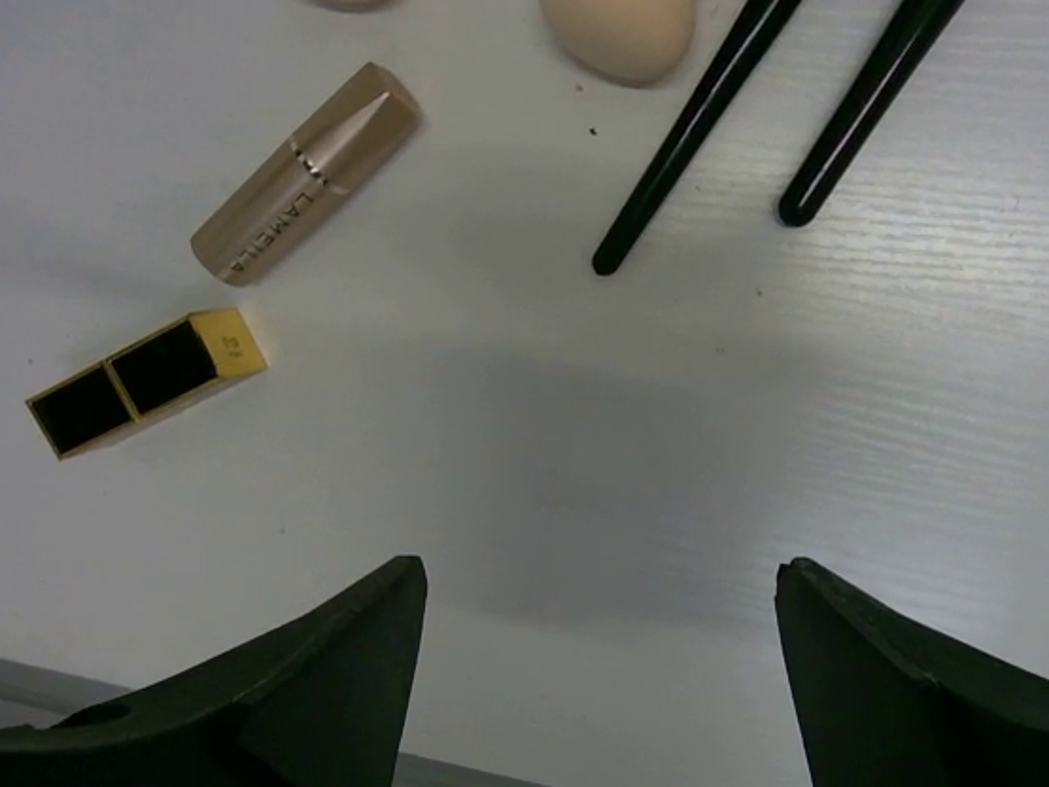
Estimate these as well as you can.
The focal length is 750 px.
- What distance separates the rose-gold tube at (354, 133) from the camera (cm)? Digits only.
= 20.7
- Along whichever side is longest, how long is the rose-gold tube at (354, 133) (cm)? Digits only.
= 8.1
